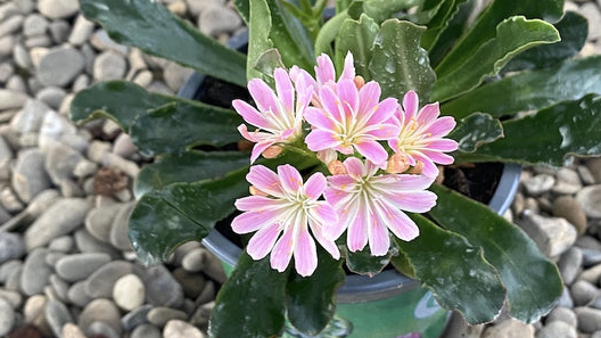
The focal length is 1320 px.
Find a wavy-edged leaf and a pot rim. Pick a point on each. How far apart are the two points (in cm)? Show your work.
Wavy-edged leaf: pixel (544, 87), depth ~ 52.5 cm
Pot rim: pixel (388, 275), depth ~ 49.9 cm
Gap across the image ~ 9.5 cm
Depth gap = 52.5 - 49.9 = 2.6 cm
Straight-line distance = sqrt(gap across the image**2 + depth gap**2) = sqrt(9.5**2 + 2.6**2) = 9.8 cm
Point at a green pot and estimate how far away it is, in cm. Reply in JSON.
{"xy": [367, 322], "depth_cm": 52.3}
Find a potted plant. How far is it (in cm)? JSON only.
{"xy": [339, 73], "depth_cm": 48.9}
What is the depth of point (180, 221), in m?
0.486
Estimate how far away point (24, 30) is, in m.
0.715
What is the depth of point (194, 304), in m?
0.616
